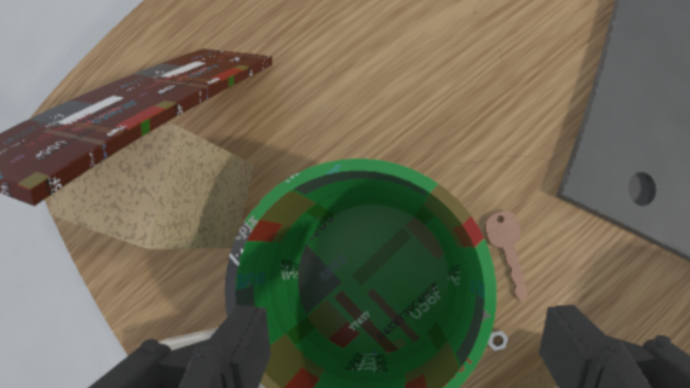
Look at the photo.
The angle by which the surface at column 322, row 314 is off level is 0°.
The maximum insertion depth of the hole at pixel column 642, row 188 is 0.7 cm.
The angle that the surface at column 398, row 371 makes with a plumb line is 7°.
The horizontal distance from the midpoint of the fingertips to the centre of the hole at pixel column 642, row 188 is 14.1 cm.
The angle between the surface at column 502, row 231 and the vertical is 90°.
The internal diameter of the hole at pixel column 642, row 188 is 1.9 cm.
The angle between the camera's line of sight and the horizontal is 80°.
